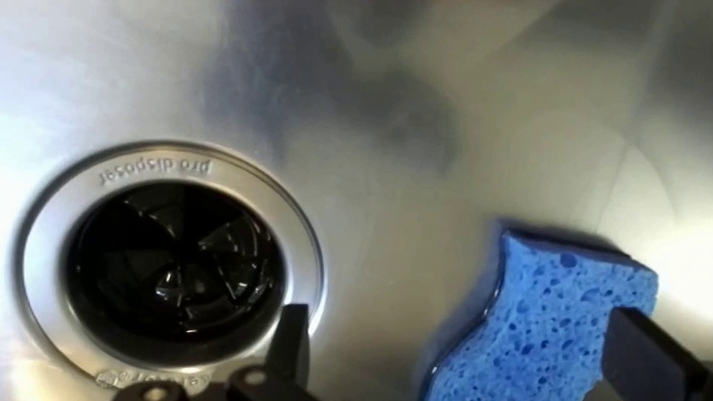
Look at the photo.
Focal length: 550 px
To centre the blue sponge at (514, 378), which direction would be counterproductive to pan, left or right?
Answer: left
If the image is given a quarter turn counterclockwise, would the round drain at (170, 254) end up below or above the blue sponge at (514, 378)?
Answer: below
Would the round drain at (170, 254) be cut away before the middle if you cropped the photo bit by bit from its right side?
Answer: no
